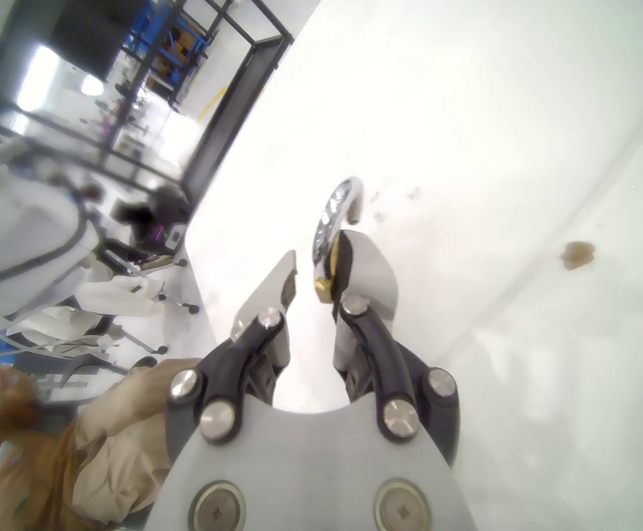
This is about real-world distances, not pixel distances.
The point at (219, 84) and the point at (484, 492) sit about 3234 millimeters from each other.
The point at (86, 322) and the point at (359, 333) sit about 1580 millimeters from each other.
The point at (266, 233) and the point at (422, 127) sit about 170 millimeters from each other.
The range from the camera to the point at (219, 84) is 2459 millimeters.
